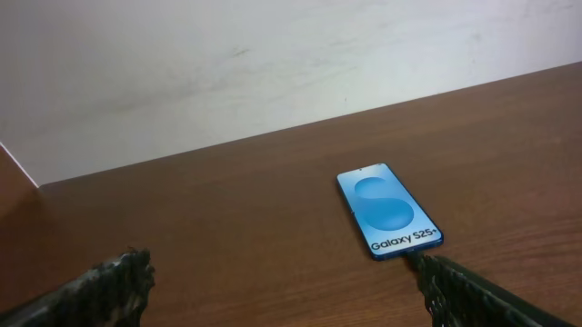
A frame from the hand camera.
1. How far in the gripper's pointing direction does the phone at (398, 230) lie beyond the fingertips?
7.0 inches
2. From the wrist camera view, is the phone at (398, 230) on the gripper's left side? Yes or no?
no
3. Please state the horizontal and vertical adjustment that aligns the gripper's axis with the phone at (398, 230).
right: 4.4 inches and down: 5.0 inches
